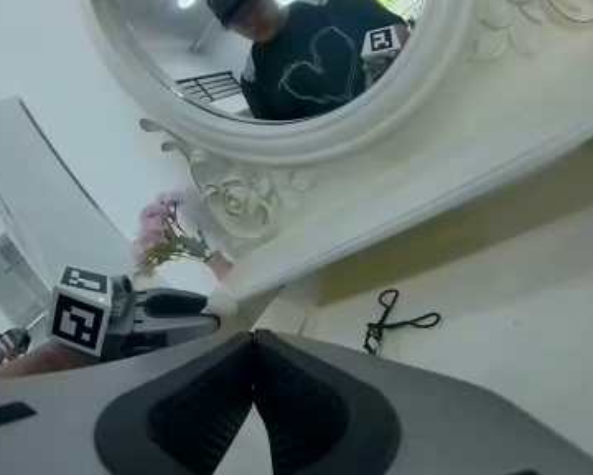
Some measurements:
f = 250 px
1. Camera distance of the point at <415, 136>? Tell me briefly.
The z-distance from the camera to the point at <415, 136> is 26.7 cm.
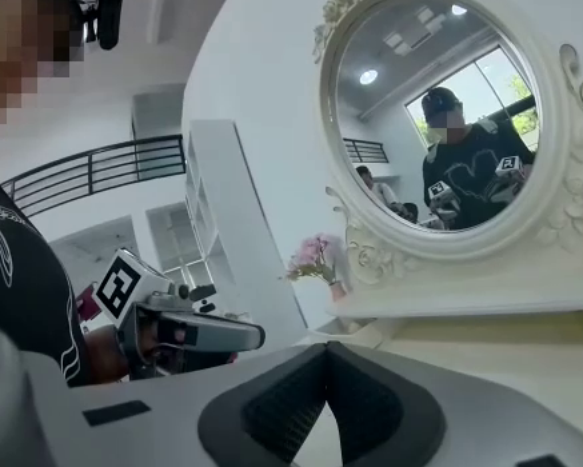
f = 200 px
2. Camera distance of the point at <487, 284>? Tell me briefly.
The z-distance from the camera to the point at <487, 284> is 25.0 cm.
